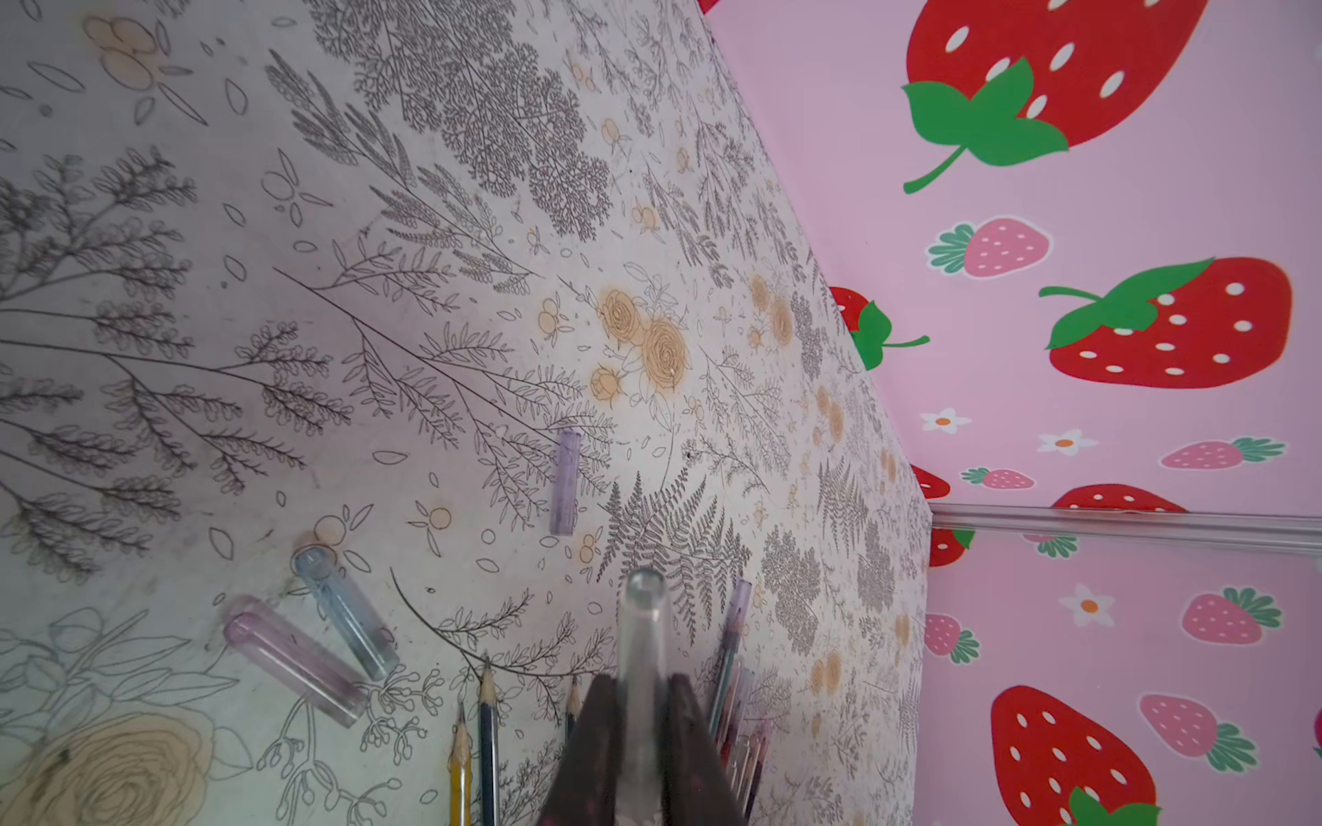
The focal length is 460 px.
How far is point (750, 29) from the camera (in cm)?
35.5
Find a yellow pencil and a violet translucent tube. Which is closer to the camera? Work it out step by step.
Yellow pencil: at (461, 755), depth ≈ 17.4 cm
Violet translucent tube: at (291, 658), depth ≈ 13.7 cm
Compare the depths: 13.7 < 17.4
Closer to the camera: violet translucent tube
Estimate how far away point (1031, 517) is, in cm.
73.4
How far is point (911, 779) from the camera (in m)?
0.617
